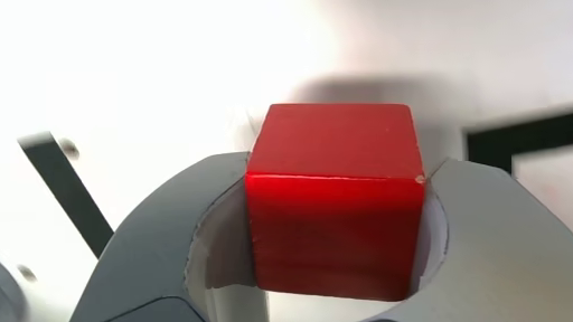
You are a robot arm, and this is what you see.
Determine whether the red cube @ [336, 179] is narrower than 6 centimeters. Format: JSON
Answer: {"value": true}
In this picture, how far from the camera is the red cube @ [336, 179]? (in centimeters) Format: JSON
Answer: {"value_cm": 9.4}
